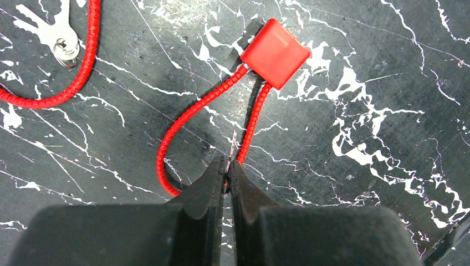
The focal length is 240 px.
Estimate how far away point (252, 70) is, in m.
0.167
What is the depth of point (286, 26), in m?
0.162
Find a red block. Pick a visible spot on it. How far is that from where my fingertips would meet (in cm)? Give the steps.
Where the fingertips would meet: at (226, 163), depth: about 14.9 cm
Red block: at (275, 55), depth: about 14.6 cm
Ahead = object depth - fingertip depth = 14.6 - 14.9 = -0.3 cm
Right of the fingertips: about 2.9 cm
Down from the fingertips: about -6.6 cm
Distance = sqrt(ahead^2 + right^2 + down^2) = sqrt((-0.3)^2 + 2.9^2 + (-6.6)^2) = 7.2 cm
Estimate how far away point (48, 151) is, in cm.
15.6
